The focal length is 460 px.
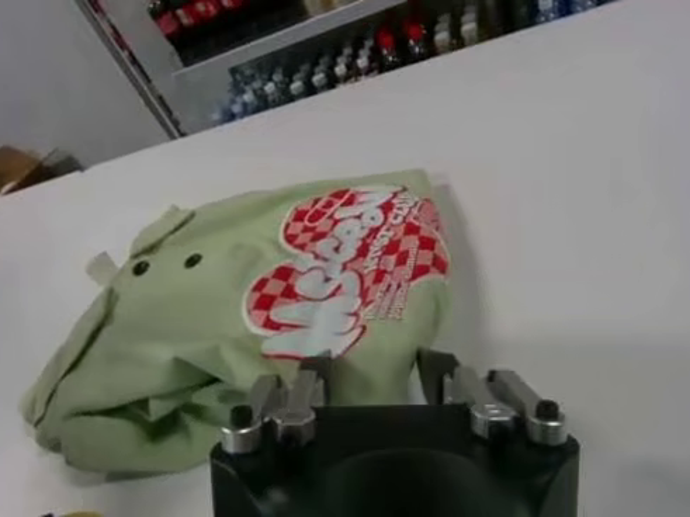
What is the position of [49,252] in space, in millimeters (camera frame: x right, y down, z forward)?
(-365, -8, 587)

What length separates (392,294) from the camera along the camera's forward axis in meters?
0.261

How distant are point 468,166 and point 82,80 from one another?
242.1 cm

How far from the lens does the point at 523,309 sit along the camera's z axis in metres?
0.256

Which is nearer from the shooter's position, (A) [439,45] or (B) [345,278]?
(B) [345,278]

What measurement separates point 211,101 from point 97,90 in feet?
3.572

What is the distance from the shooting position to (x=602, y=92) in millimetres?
363

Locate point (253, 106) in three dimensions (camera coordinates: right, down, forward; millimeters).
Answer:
(-273, -458, 1414)

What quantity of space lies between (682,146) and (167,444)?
0.372m

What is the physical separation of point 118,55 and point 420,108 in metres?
2.111

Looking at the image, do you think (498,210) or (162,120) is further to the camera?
(162,120)

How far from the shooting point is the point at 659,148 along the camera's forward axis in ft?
0.973

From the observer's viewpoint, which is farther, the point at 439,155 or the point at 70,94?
the point at 70,94

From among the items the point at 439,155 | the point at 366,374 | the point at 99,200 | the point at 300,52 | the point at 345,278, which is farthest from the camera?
the point at 300,52

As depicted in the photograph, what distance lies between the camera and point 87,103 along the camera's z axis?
7.618 ft

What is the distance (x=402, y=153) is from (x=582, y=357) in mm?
251

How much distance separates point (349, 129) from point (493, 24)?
0.817 meters

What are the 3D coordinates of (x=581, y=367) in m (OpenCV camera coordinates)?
(0.116, 0.053, 0.219)

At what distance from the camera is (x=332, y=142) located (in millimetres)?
489

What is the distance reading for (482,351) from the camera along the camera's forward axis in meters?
0.247

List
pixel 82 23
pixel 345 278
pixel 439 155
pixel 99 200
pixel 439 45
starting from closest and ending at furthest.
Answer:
pixel 345 278 < pixel 439 155 < pixel 99 200 < pixel 439 45 < pixel 82 23

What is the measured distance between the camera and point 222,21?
1282 mm

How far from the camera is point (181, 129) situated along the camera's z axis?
141.7cm
